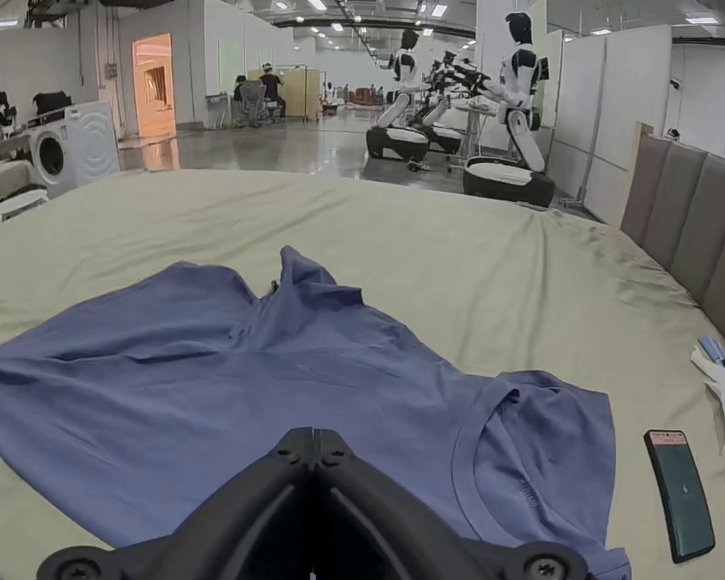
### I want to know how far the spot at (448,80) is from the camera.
Around 342.5 centimetres.

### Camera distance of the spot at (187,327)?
Depth: 35.4 centimetres.

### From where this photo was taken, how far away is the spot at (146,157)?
Roughly 389.6 centimetres from the viewpoint.

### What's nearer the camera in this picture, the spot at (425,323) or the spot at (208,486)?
Going with the spot at (208,486).

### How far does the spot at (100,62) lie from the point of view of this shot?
It's about 469.1 centimetres away.

